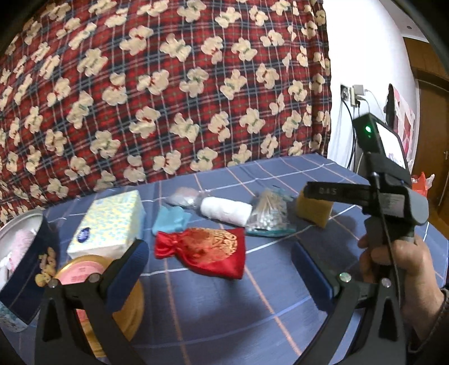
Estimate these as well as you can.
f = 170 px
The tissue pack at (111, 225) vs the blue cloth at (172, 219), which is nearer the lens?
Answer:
tissue pack
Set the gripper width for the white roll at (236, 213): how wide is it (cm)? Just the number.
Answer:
3.4
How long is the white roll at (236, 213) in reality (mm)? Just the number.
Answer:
78
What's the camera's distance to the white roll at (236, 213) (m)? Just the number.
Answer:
0.245
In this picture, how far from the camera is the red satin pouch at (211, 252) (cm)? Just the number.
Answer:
17.8
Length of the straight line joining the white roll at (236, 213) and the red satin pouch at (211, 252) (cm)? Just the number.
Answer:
8.2
